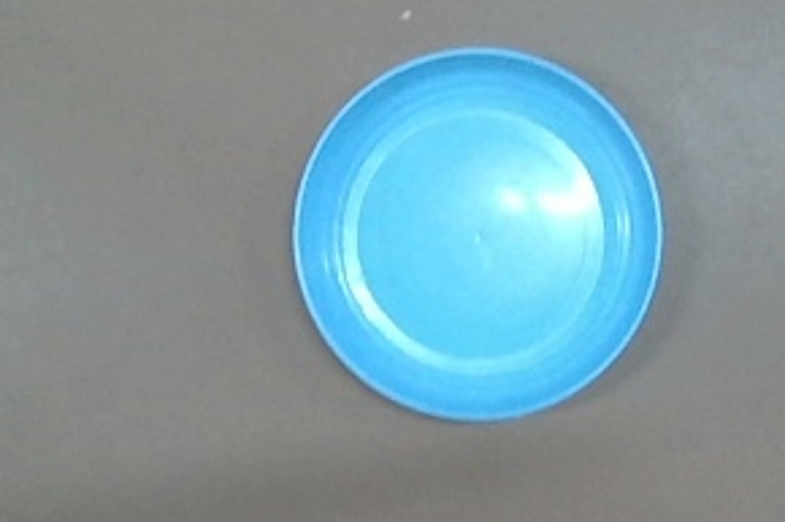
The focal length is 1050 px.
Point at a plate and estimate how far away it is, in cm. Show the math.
Position in the image: (477, 206)
Edge pixels: (395, 69), (560, 398)
Size in the image = sqrt((560 - 395)^2 + (398 - 69)^2) = 368 px
Actual size: about 19.7 cm
Distance = focal length * actual size / size in the image = 1050 * 19.7 / 368 = 56.2 cm
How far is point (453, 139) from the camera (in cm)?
57.0
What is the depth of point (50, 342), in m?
0.597
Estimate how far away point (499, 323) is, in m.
0.572
